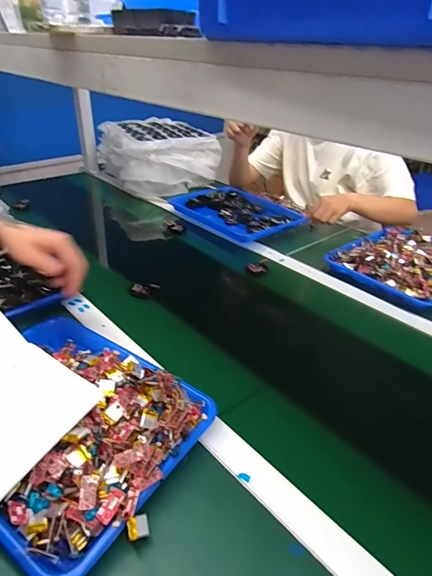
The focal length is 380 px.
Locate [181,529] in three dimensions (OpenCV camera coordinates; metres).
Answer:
(-0.035, 0.241, 0.385)

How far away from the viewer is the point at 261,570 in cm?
35.8

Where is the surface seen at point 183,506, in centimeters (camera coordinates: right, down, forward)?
(-3.3, 22.8, 40.2)

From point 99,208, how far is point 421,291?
1.066m

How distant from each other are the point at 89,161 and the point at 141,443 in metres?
1.161

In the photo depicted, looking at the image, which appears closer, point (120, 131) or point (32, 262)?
point (32, 262)

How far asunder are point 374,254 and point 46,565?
758mm

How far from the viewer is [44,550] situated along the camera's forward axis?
352 millimetres

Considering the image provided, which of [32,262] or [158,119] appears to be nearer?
[32,262]

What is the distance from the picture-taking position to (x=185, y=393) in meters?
0.486

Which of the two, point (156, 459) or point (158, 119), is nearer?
point (156, 459)

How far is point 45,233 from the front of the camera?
0.536 meters

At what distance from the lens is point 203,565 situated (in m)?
0.360

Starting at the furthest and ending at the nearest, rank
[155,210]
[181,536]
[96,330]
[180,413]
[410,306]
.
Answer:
1. [155,210]
2. [410,306]
3. [96,330]
4. [180,413]
5. [181,536]

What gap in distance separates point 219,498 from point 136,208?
0.903 meters

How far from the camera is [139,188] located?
122.0 cm

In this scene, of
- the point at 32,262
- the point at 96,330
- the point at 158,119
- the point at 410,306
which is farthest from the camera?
the point at 158,119

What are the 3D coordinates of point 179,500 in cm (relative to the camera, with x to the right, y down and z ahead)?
(-3.9, 22.4, 40.6)

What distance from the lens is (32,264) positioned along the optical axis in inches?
20.53

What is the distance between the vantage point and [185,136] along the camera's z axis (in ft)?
3.944

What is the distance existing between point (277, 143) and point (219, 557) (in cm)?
113.5

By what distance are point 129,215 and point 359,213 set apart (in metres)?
0.659

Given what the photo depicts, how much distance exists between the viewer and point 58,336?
2.005 feet
